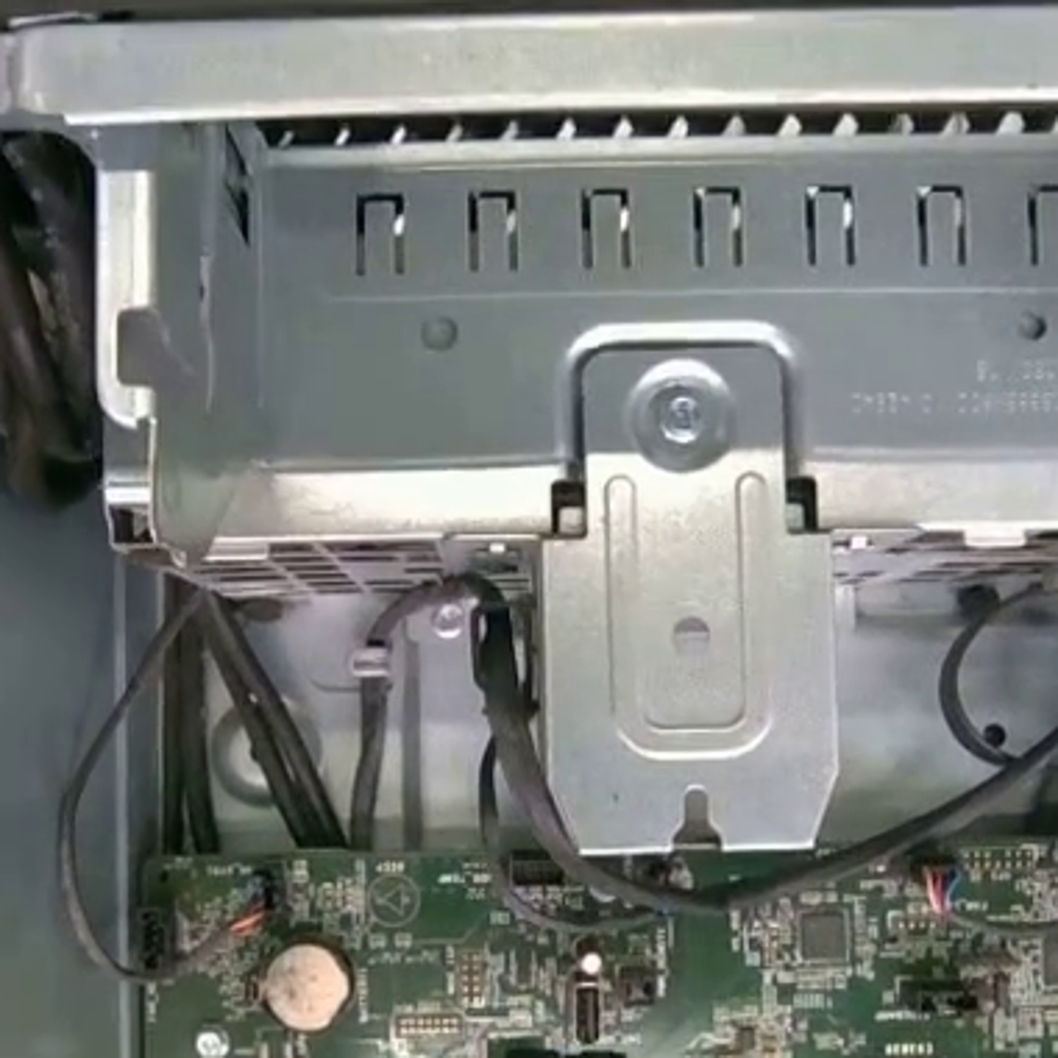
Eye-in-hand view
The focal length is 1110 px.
**Question:** In the camera's image, would moving the coin battery near (x=302, y=984) straight to the left head it toward the grey metal drive cage near (x=677, y=324)?
1. yes 2. no
**Answer:** 2.

**Question:** Where would you grab the coin battery near (x=302, y=984), its right or left side, to pull it in toward the middle of the image?
1. left 2. right
**Answer:** 2.

